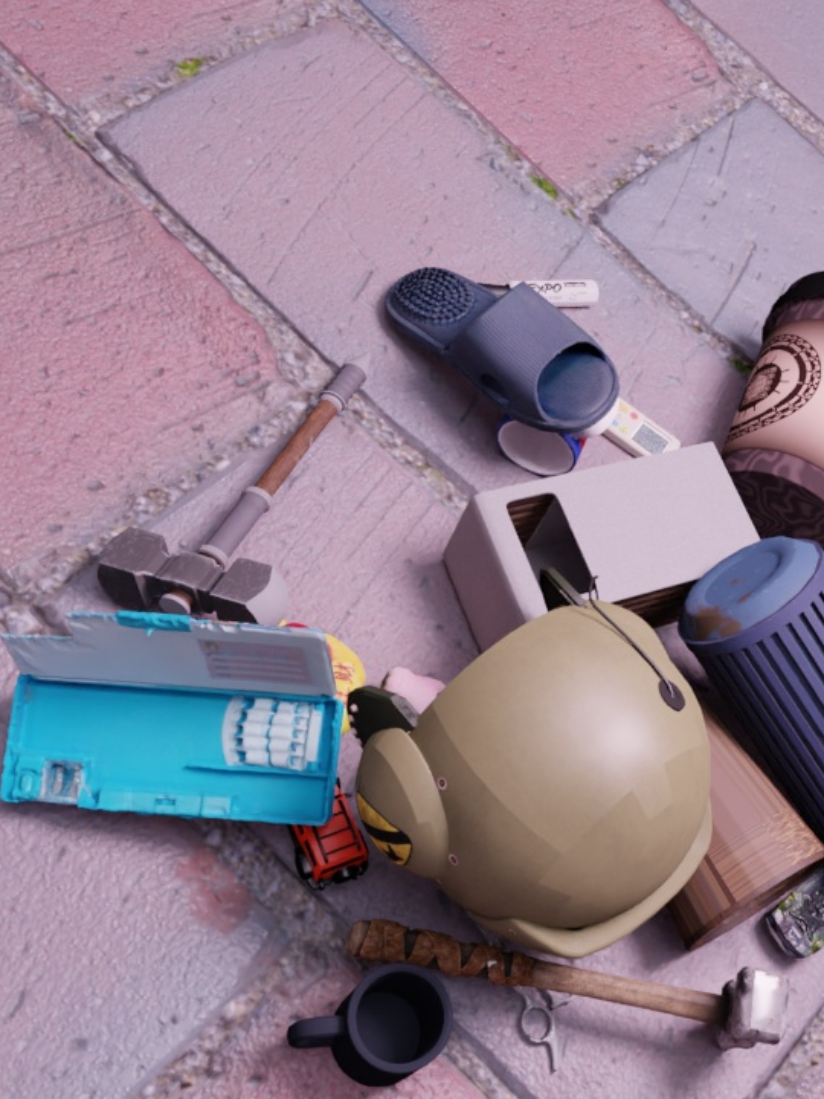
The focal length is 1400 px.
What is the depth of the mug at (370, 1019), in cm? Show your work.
Edges: (295, 1048), (417, 966)
Actual span ~ 10.0 cm
Apparent span = sqrt((417 - 295)**2 + (1048 - 966)**2) = 147 px
Depth = focal length * actual span / apparent span = 1400 * 10.0 / 147 = 95.2 cm
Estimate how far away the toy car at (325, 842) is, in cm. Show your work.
Edges: (334, 790), (367, 867)
Actual span ~ 6.2 cm
Apparent span = sqrt((367 - 334)**2 + (867 - 790)**2) = 84 px
Depth = focal length * actual span / apparent span = 1400 * 6.2 / 84 = 103.3 cm
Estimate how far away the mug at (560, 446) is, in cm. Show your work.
Edges: (496, 432), (609, 425)
Actual span ~ 9.9 cm
Apparent span = sqrt((609 - 496)**2 + (432 - 425)**2) = 113 px
Depth = focal length * actual span / apparent span = 1400 * 9.9 / 113 = 122.7 cm
